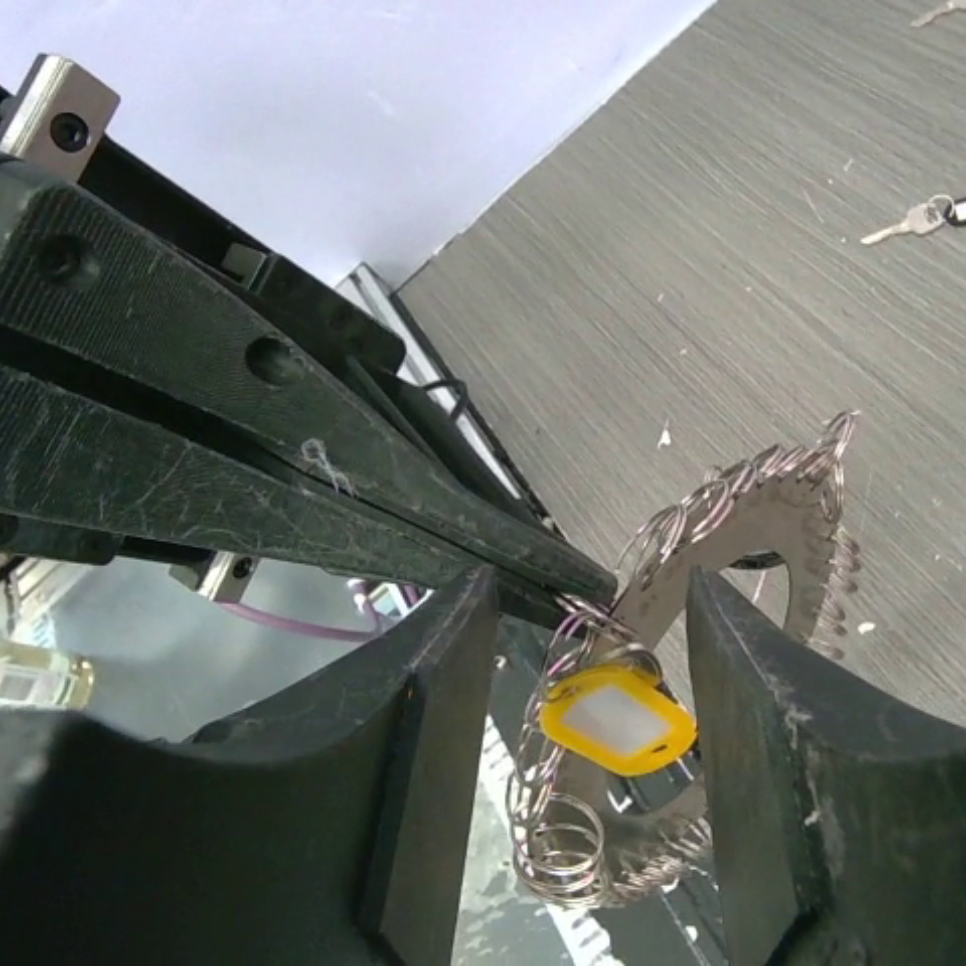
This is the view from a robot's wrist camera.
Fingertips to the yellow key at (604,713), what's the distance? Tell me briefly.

Around 1.4 in to the yellow key at (604,713).

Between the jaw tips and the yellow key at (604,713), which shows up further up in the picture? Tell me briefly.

The jaw tips are further up in the picture.

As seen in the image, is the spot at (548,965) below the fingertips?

Yes.

